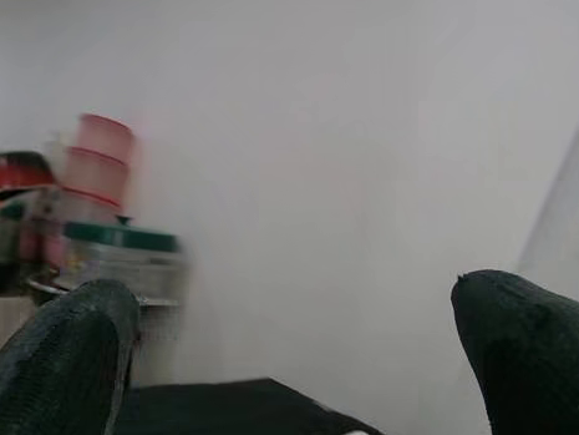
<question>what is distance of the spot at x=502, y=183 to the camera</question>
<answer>83.5 cm</answer>
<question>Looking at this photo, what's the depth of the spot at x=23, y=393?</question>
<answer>6.0 cm</answer>
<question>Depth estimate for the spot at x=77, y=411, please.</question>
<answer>6.7 cm</answer>
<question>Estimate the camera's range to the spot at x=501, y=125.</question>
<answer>84.9 cm</answer>
